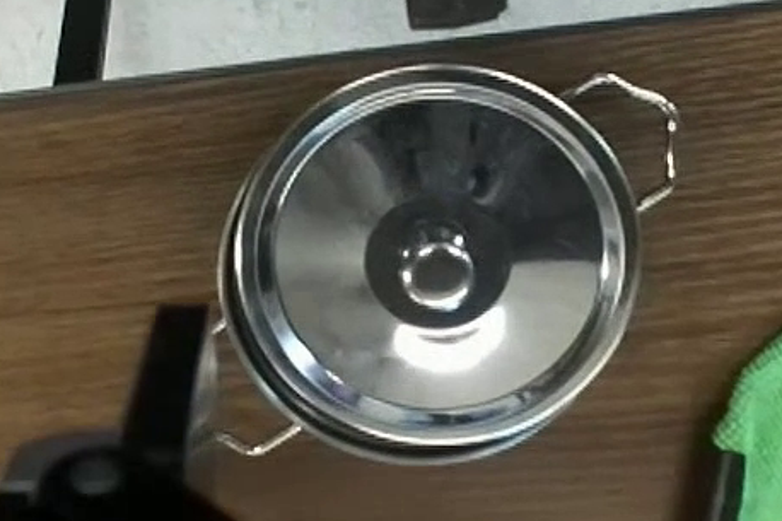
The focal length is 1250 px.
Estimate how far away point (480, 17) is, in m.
0.190
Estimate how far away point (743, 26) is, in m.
0.309
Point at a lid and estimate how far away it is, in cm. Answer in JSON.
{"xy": [426, 263], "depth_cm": 28.2}
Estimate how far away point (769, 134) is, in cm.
31.2
